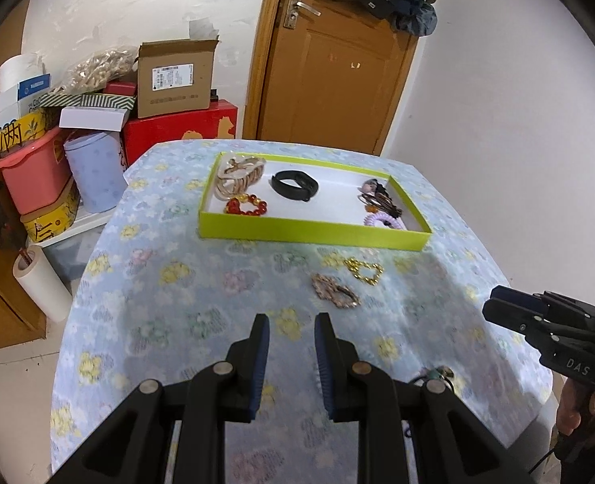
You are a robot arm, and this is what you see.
1. distance from camera to the blue floral tablecloth @ (174, 302)? Reply in plain English.
In this image, the depth of the blue floral tablecloth @ (174, 302) is roughly 18 cm.
2. distance from camera to the wooden door @ (334, 65)? Reply in plain English.
In this image, the depth of the wooden door @ (334, 65) is roughly 91 cm.
3. distance from camera to the shallow lime-green tray @ (314, 228)? Reply in plain English.
In this image, the depth of the shallow lime-green tray @ (314, 228) is roughly 25 cm.
4. distance from camera to the spot at pixel (308, 392)? Reply in plain English.
In this image, the depth of the spot at pixel (308, 392) is roughly 15 cm.
5. distance from camera to the spot at pixel (292, 202)? Reply in plain English.
In this image, the depth of the spot at pixel (292, 202) is roughly 32 cm.
6. distance from camera to the spot at pixel (453, 124)? Reply in plain English.
In this image, the depth of the spot at pixel (453, 124) is roughly 103 cm.
7. Tell me the distance from the viewpoint to the spot at pixel (452, 312). Reply in plain English.
In camera coordinates, the spot at pixel (452, 312) has a depth of 24 cm.
8. does the spot at pixel (399, 261) sit further than 20 cm away from the lens
Return a boolean.
true
